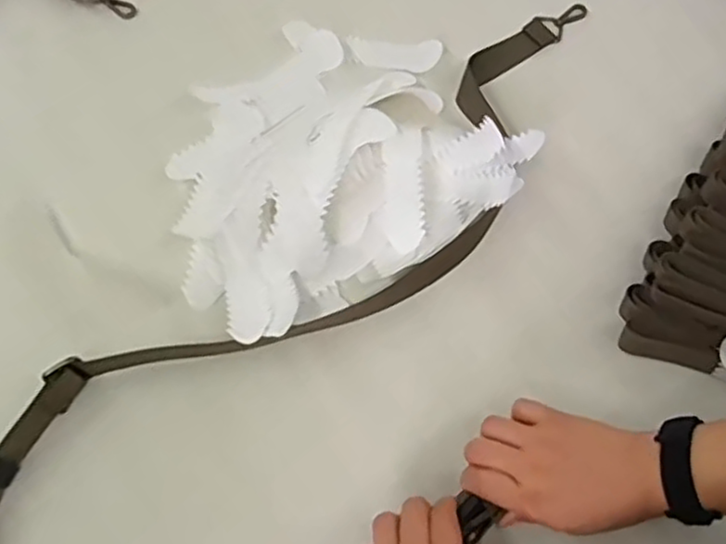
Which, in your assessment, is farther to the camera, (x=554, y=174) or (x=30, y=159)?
(x=30, y=159)

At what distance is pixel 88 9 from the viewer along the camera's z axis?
2.872 feet

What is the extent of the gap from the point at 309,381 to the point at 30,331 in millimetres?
272

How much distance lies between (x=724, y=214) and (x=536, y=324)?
189 millimetres

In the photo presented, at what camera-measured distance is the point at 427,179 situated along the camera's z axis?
693 mm

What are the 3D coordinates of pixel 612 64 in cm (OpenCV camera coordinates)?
(28.2, -23.6, 76.1)

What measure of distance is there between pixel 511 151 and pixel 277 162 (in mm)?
227

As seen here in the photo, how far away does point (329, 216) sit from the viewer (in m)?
0.696

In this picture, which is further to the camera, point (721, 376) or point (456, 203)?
point (456, 203)

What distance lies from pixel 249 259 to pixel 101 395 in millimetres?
164

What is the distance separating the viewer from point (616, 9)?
795 millimetres

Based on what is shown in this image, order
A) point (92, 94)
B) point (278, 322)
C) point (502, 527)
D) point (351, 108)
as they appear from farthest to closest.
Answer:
point (92, 94) → point (351, 108) → point (278, 322) → point (502, 527)

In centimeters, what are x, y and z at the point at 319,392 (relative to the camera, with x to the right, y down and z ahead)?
(-3.2, 9.8, 60.7)

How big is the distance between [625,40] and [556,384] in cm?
43.0

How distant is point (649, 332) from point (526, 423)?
14.7 cm

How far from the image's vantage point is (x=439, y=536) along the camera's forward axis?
1.583ft

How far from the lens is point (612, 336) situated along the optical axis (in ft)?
2.002

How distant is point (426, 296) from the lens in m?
0.644

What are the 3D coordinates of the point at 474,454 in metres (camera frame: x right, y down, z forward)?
(0.084, 0.134, 0.523)

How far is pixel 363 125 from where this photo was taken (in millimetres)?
703

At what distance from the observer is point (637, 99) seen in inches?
28.85

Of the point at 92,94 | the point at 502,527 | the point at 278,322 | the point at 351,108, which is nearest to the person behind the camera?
the point at 502,527
